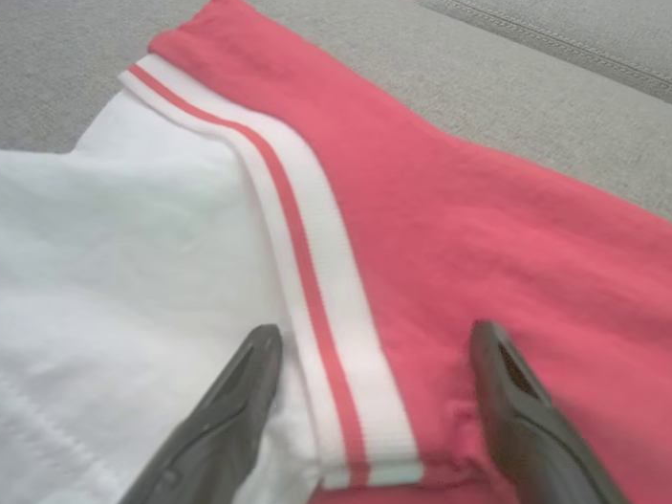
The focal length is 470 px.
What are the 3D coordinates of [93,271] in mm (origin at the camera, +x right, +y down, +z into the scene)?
(-52, 4, 105)

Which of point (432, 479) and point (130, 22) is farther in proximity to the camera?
point (130, 22)

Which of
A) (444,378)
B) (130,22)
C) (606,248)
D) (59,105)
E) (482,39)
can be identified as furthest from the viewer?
(482,39)

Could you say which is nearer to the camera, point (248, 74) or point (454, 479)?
point (454, 479)

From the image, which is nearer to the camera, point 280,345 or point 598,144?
point 280,345

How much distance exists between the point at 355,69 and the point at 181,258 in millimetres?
150

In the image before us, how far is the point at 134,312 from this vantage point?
102mm

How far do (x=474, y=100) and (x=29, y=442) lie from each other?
0.202 m

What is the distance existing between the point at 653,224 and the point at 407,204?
70 mm

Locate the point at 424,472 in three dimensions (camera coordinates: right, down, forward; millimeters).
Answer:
(17, 41, 83)

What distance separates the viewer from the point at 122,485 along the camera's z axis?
0.265 ft

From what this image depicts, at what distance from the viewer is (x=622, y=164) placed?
0.185 m

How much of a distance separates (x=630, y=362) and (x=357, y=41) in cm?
21.0

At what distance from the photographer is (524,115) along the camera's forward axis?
0.686 feet

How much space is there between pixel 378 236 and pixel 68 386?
71mm

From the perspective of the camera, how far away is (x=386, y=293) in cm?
10.6

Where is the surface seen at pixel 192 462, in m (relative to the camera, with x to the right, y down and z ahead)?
(-0.022, 0.032, 0.070)

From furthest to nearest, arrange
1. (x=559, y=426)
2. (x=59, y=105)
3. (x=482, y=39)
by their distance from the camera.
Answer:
(x=482, y=39)
(x=59, y=105)
(x=559, y=426)

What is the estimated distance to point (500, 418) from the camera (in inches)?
3.07

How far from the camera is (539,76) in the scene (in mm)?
254

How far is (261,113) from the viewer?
0.461 feet

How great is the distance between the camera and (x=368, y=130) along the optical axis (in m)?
0.132

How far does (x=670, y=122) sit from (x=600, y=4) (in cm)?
30.5
